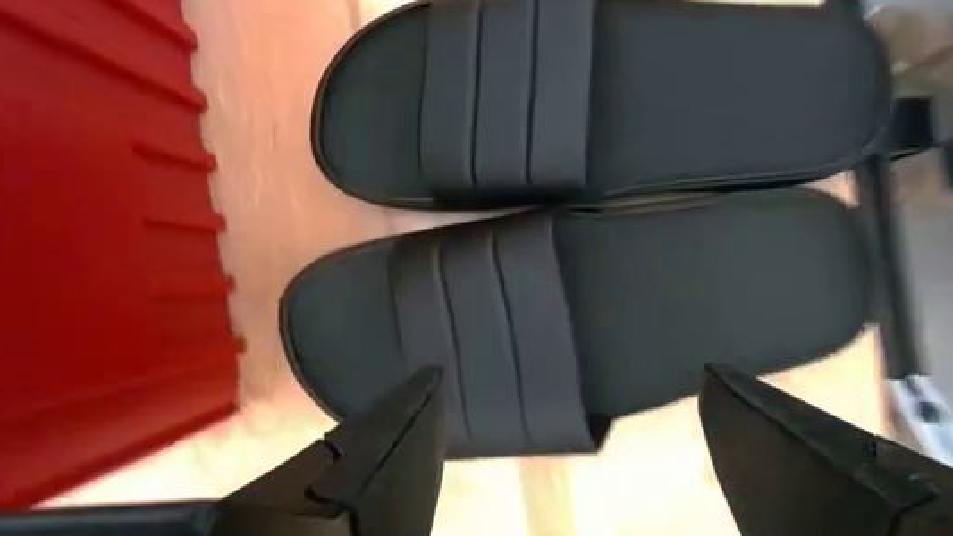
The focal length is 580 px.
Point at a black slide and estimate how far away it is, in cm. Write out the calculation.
Position in the image: (544, 90)
Edges: (314, 113), (883, 56)
Size in pixels = √((883 - 314)² + (113 - 56)²) = 572 px
Real size ≈ 26.8 cm
Distance = focal length × real size / size in pixels = 580 × 26.8 / 572 = 27.2 cm
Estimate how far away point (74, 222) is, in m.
0.201
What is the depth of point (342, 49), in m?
0.280
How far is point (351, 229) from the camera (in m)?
0.296
